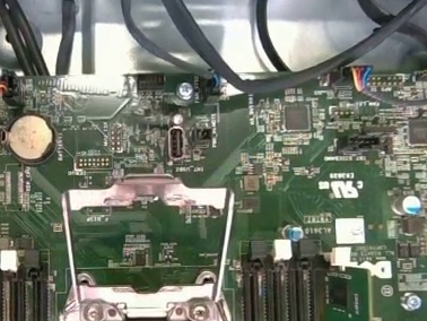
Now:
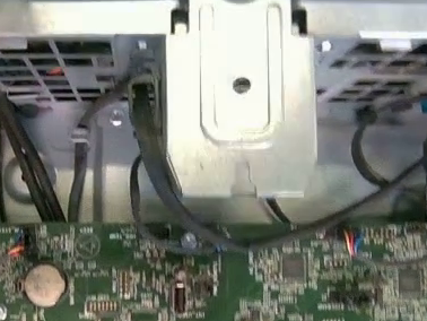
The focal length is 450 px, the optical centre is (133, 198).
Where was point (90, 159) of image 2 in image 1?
[79, 20]
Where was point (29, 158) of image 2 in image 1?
[14, 14]
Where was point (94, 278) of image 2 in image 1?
[84, 132]
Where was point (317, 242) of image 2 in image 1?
[321, 90]
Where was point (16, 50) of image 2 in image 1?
out of view
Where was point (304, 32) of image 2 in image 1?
out of view
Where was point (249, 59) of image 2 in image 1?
out of view
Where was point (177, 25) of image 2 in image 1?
out of view
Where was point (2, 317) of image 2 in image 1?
out of view
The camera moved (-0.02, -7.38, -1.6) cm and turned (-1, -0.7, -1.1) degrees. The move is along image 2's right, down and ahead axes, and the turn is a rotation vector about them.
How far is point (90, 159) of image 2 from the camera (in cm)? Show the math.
Match in image 1: (79, 20)
Lens distortion: small
Without the rotation = (79, 20) rotated by (1, 0.7, 1.1) degrees = (88, 10)
Disparity in y = 10 − 159 = -149 px
Pixels from centre = 10 − 198 = -188 px
Depth = (focal length × move down − pixels from centre × move ahead) / disparity = (450 × (-7.38) − (-188) × (-1.6)) / (-149) = (-3321 − 300.8) / (-149) = -3621.8 / (-149) = 24.3 cm
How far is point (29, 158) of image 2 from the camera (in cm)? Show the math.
Match in image 1: (14, 14)
Lens distortion: small
Without the rotation = (14, 14) rotated by (1, 0.7, 1.1) degrees = (23, 3)
Disparity in y = 3 − 158 = -155 px
Pixels from centre = 3 − 198 = -195 px
Depth = (focal length × move down − pixels from centre × move ahead) / disparity = (450 × (-7.38) − (-195) × (-1.6)) / (-155) = (-3321 − 312) / (-155) = -3633 / (-155) = 23.4 cm
